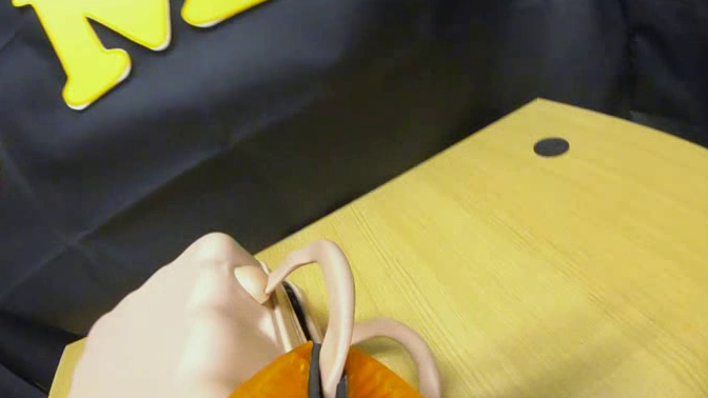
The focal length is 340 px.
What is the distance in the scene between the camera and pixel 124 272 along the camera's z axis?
15.44 inches

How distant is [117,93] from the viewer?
0.992 ft

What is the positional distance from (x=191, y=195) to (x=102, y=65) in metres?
0.223

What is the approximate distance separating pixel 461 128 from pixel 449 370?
37.0 centimetres

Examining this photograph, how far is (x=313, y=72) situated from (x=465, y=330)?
34.7cm

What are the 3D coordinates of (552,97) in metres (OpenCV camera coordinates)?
(0.358, -0.206, 0.497)

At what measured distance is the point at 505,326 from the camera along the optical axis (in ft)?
0.791

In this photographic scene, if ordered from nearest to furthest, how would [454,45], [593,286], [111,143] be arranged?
[593,286] → [111,143] → [454,45]

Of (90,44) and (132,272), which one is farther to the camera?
(132,272)

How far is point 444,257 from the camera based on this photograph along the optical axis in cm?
33.8

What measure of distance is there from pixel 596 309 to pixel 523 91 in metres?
0.406

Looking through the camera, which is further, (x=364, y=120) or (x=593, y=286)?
(x=364, y=120)

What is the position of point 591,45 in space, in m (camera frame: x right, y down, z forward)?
(0.463, -0.334, 0.455)

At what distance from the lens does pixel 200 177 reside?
0.376m

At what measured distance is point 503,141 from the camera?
0.466 metres

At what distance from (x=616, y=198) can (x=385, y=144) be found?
1.007 ft

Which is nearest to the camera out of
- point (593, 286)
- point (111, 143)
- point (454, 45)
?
point (593, 286)

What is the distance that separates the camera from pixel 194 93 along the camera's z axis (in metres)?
0.332

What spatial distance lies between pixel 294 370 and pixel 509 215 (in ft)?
1.026

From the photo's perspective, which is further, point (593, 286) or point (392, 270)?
point (392, 270)

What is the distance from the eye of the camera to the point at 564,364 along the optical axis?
189mm

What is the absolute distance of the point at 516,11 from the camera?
16.21 inches

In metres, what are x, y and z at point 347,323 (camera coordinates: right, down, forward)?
(-0.002, 0.052, 0.116)
